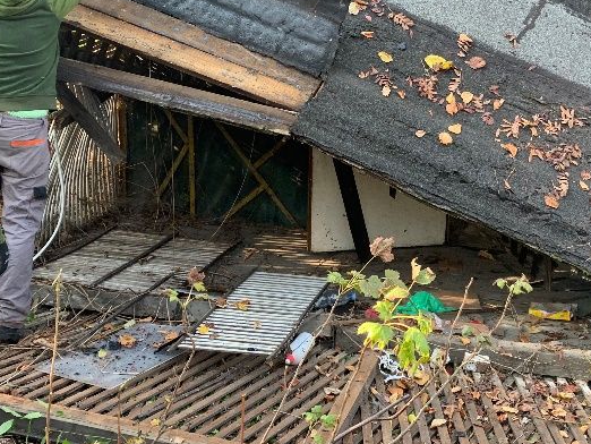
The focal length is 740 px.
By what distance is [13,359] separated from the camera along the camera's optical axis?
4.72m

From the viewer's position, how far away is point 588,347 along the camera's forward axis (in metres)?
4.96

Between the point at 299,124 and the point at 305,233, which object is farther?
the point at 305,233

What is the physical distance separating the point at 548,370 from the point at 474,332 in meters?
0.50

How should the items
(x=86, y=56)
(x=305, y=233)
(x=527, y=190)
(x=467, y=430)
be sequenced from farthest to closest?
(x=305, y=233) > (x=86, y=56) > (x=527, y=190) > (x=467, y=430)

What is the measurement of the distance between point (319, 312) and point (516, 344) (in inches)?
52.4

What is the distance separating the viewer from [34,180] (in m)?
4.98

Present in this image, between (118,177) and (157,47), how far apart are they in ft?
10.8

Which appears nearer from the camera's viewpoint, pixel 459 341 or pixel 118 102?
pixel 459 341

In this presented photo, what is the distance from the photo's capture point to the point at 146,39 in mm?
5439

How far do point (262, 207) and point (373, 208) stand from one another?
64.4 inches

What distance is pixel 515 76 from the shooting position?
5.07 metres

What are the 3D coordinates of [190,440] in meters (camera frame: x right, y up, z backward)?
(-0.52, -1.09, -3.80)

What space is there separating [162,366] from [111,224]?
3210mm

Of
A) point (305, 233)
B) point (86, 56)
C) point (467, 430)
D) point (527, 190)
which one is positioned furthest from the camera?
point (305, 233)

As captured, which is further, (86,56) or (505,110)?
(86,56)

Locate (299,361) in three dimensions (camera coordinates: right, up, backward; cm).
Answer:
(3, -86, -461)

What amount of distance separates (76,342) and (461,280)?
3.15 meters

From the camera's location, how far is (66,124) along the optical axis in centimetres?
627

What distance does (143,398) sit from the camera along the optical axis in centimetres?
432

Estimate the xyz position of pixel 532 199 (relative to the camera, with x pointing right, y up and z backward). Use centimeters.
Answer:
(153, 14, -468)

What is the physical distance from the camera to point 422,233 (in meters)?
7.14

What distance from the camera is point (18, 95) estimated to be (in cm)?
491
